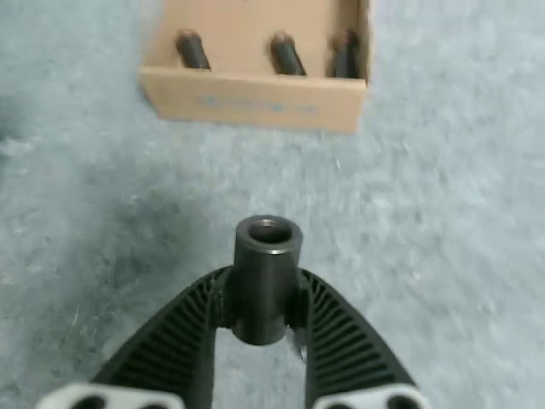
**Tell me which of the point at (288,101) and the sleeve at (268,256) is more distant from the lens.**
The point at (288,101)

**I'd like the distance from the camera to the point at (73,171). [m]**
0.281 meters

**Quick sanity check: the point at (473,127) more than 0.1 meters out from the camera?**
Yes

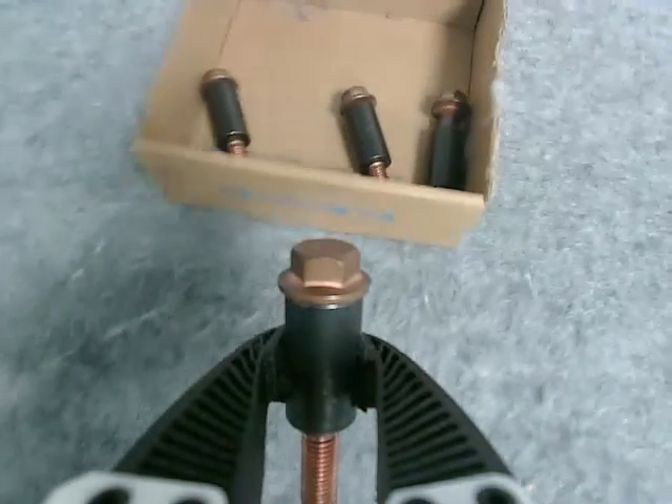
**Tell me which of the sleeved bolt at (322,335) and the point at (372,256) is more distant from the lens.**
The point at (372,256)

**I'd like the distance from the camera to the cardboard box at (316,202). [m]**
0.217 meters

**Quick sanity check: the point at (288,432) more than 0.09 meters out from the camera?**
Yes

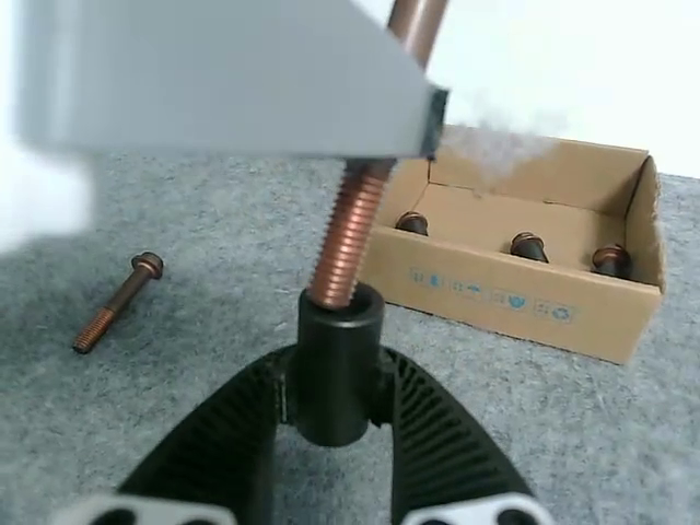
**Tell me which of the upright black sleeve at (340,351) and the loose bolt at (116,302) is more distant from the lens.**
The loose bolt

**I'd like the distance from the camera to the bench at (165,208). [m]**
0.386 meters

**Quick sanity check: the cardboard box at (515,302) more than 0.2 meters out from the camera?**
Yes

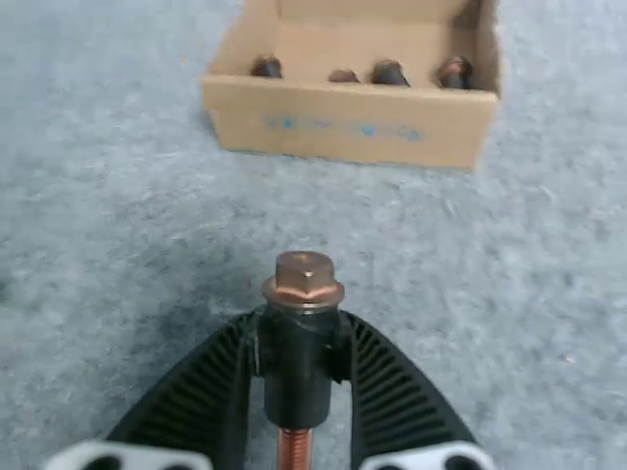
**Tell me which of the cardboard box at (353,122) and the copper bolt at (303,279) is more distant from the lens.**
The cardboard box

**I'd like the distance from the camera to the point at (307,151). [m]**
0.257 meters

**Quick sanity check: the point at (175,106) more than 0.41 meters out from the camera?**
No

